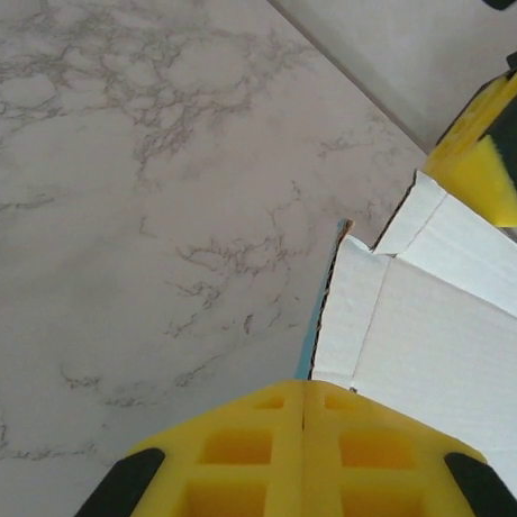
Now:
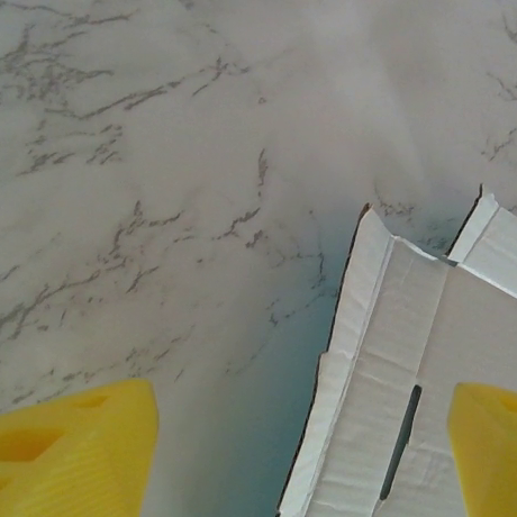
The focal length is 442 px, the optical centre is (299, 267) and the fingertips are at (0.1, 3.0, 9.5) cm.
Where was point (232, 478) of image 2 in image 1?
out of view
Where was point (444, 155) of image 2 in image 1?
[128, 339]
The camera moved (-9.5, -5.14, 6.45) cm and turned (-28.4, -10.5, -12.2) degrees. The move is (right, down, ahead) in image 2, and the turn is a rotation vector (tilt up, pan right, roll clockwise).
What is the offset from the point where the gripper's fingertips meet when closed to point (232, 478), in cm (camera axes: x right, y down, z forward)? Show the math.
Match in image 1: out of view, so can't triangulate
Depth ≈ 12.6 cm
Right of the camera = (x - centre x) * depth / focal length = (232 - 299) * 12.6 / 442 = -1.9 cm
Down from the camera = (y - centre y) * depth / focal length = (478 - 267) * 12.6 / 442 = 6.0 cm
Offset = (right, down, depth) - fingertips = (-1.9, 6.0, 12.6) - (0.1, 3.0, 9.5) = (-2.0, 3.0, 3.1) cm
Between the fingers? no
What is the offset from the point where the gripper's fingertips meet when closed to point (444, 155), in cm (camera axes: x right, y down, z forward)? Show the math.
Match in image 1: (128, 339)
Lens distortion: small
Corrected for the turn = (128, 339) rotated by (28.4, 10.5, 12.2) degrees = (222, 86)
Shift in x = 222 - 444 = -222 px
Pixels from centre = 222 - 299 = -77 px
Depth = (focal length * move right - pixels from centre * move ahead) / shift = (442 * (-9.5) - (-77) * 6.45) / (-222) = (-4199 - (-496.65)) / (-222) = -3702.35 / (-222) = 16.7 cm
Right of the camera = (x - centre x) * depth / focal length = (444 - 299) * 16.7 / 442 = 5.5 cm
Down from the camera = (y - centre y) * depth / focal length = (155 - 267) * 16.7 / 442 = -4.2 cm
Offset = (right, down, depth) - fingertips = (5.5, -4.2, 16.7) - (0.1, 3.0, 9.5) = (5.4, -7.2, 7.2) cm
Between the fingers? no
